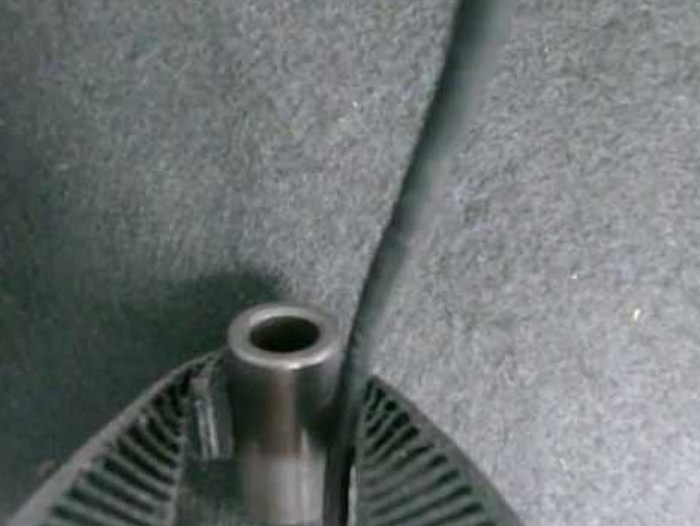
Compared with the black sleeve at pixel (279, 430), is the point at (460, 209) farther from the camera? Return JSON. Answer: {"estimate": true}
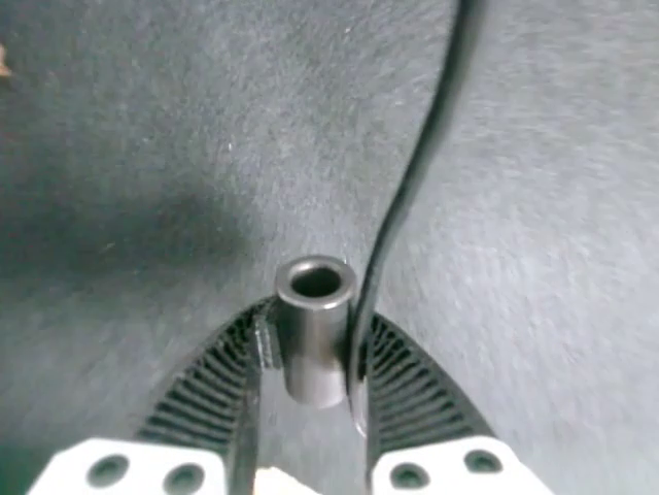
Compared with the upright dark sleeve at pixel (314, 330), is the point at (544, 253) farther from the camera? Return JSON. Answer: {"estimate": true}
